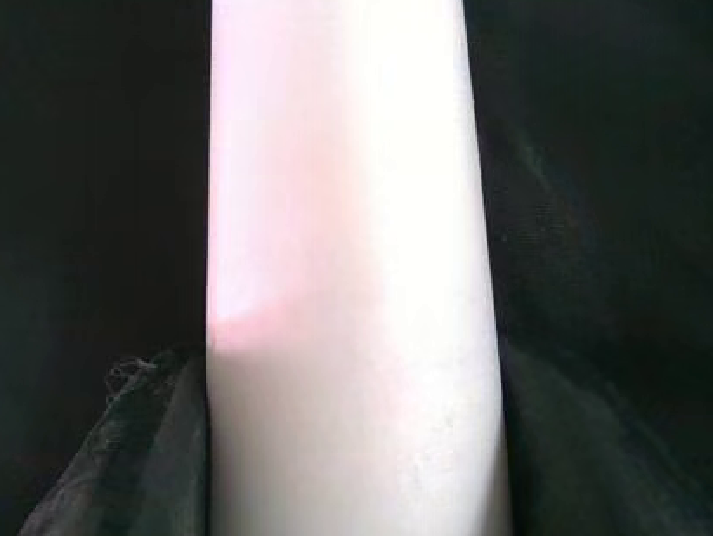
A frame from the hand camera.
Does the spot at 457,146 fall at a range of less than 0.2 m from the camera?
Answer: Yes
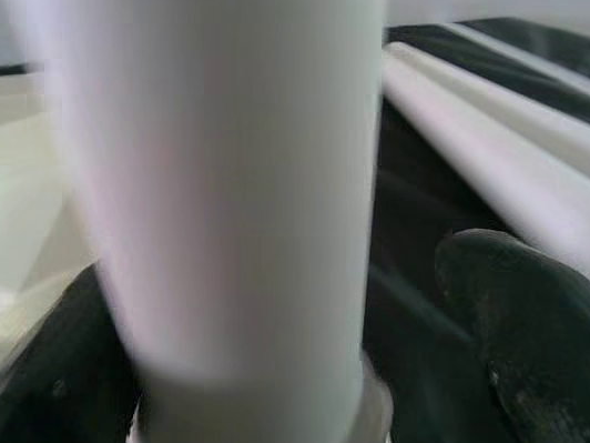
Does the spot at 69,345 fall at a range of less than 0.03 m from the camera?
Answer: No
